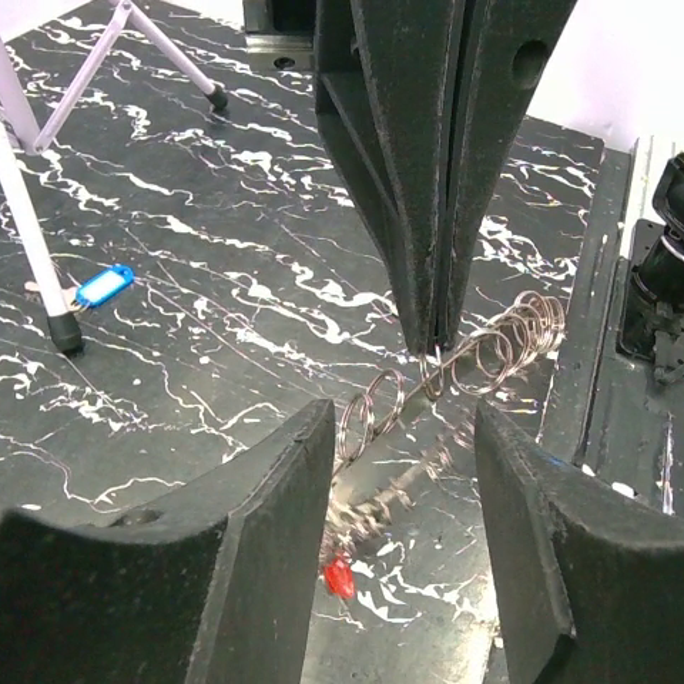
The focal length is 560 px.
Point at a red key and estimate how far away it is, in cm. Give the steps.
Pixel: (339, 577)
Endpoints: (333, 562), (345, 597)
Apparent span = √((345 − 333)² + (597 − 562)²) = 37 px
Actual span ≈ 2.2 cm
Distance from the camera = focal length × actual span ÷ apparent span = 560 × 2.2 ÷ 37 = 33.3 cm
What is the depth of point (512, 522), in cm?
9.1
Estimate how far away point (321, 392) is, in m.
0.419
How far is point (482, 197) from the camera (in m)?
0.133
